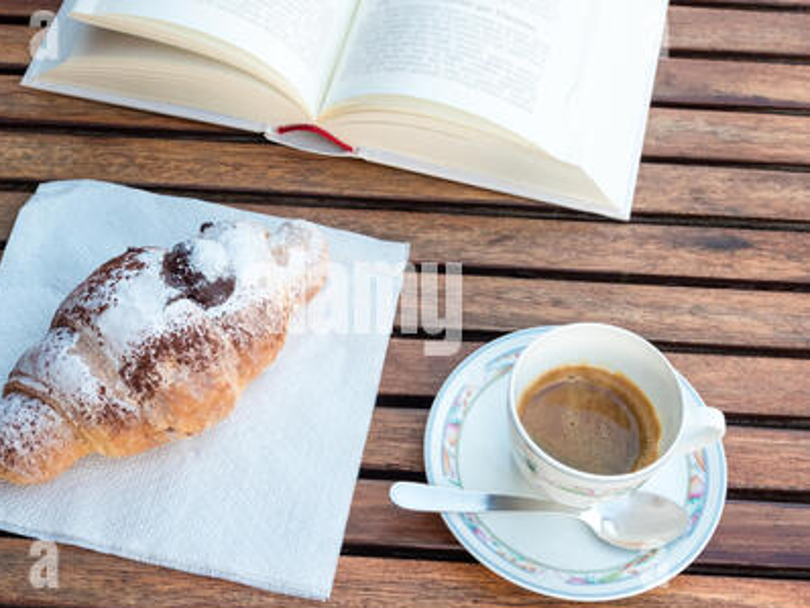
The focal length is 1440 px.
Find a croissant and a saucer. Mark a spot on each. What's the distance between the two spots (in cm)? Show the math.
Croissant: pixel (151, 350), depth: about 56.5 cm
Saucer: pixel (552, 535), depth: about 56.9 cm
Offset across the image: about 17.4 cm
Depth offset = 56.9 - 56.5 = 0.4 cm
Total distance = sqrt(offset across the image^2 + depth offset^2) = sqrt(17.4^2 + 0.4^2) = 17.4 cm
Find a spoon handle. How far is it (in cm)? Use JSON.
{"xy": [467, 501], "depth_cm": 56.9}
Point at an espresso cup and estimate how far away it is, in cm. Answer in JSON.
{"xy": [642, 375], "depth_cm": 56.5}
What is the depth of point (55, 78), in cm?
70.0
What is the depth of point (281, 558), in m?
0.571
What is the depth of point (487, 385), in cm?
60.6
